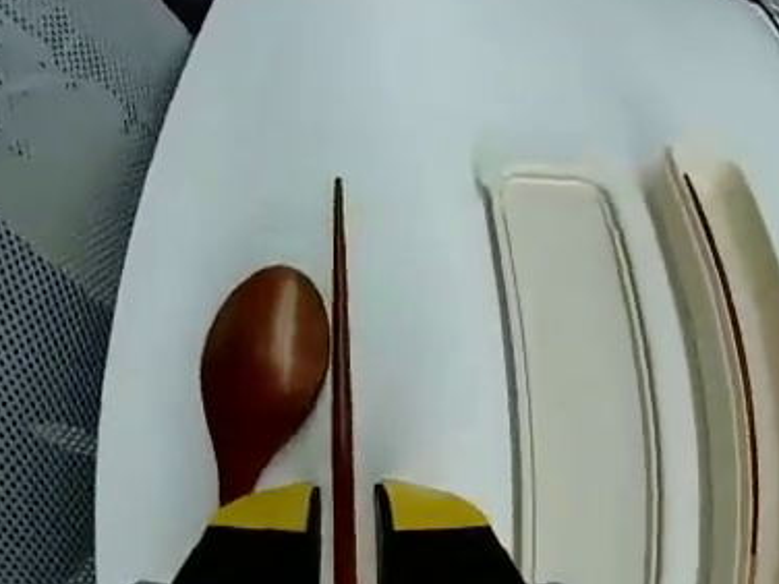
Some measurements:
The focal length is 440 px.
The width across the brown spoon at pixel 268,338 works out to 0.038 m.
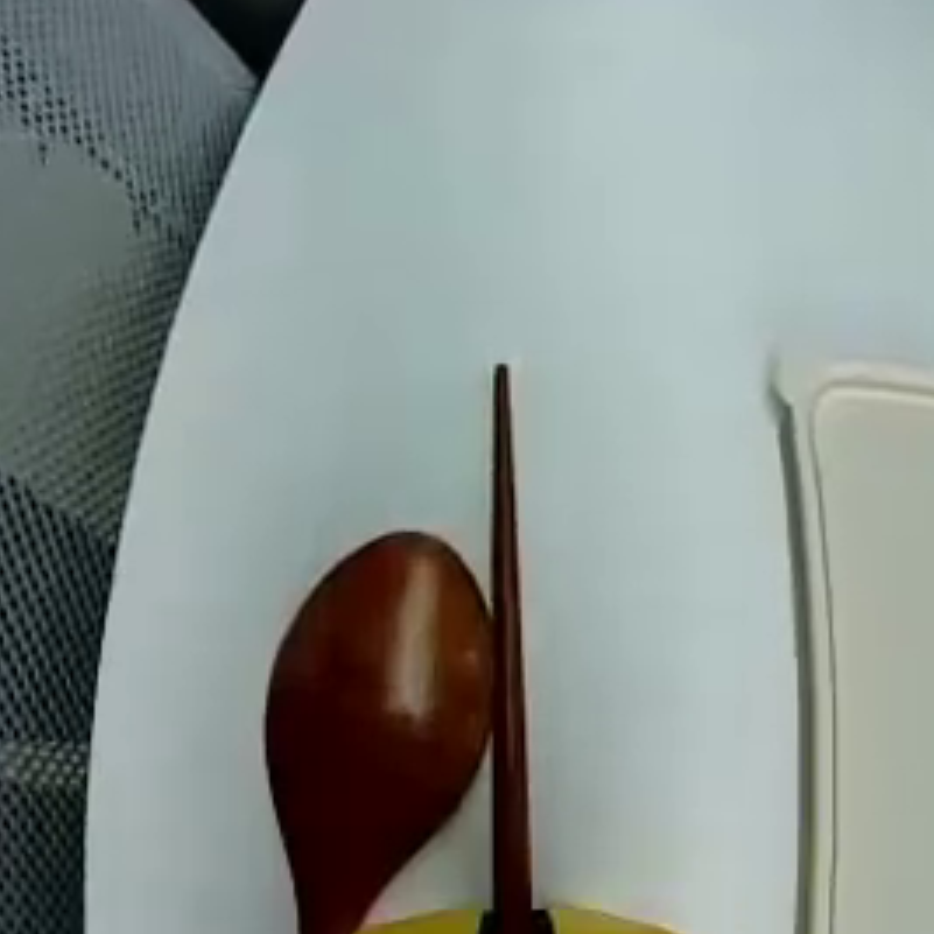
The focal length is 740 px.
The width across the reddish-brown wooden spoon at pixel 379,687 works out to 0.038 m.
